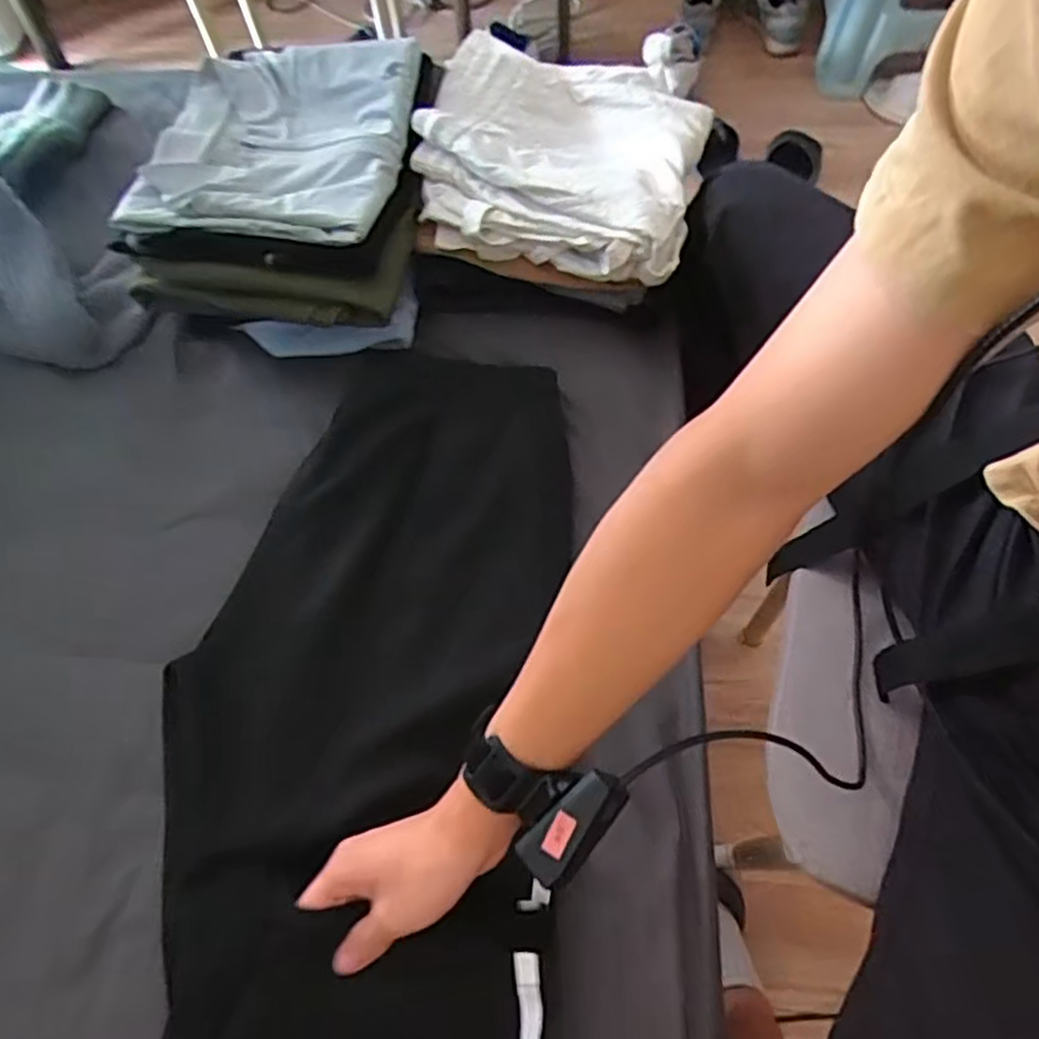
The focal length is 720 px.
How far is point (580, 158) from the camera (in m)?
0.695
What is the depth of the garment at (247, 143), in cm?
70.4
